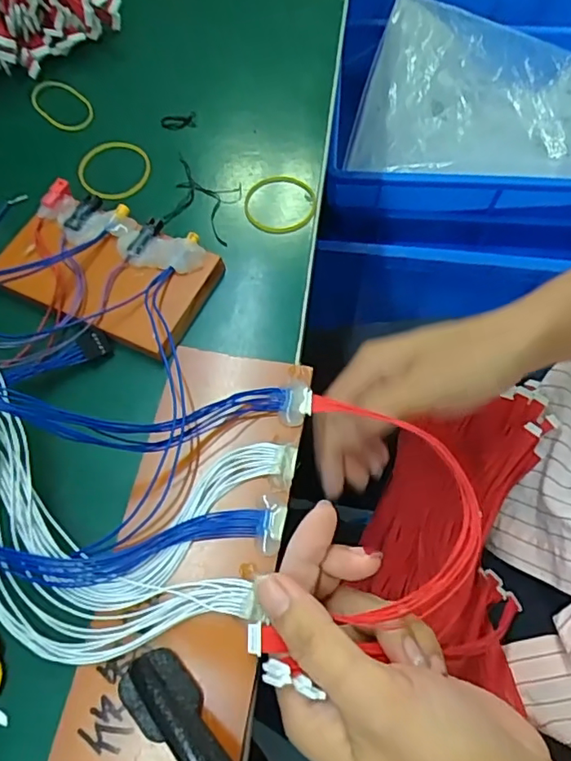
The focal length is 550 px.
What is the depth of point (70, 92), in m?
0.399
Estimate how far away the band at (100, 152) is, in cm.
36.7
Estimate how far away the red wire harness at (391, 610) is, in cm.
25.4
